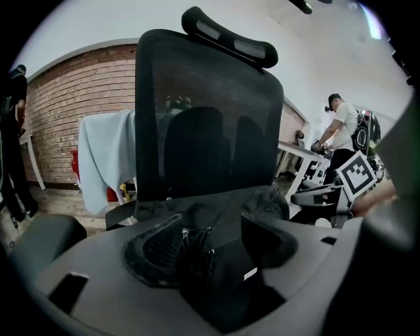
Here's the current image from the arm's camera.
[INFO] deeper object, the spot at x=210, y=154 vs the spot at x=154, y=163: the spot at x=210, y=154
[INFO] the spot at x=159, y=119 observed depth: 18 cm
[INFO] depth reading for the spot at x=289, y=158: 173 cm
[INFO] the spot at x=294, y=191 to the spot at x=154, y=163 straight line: 102 cm
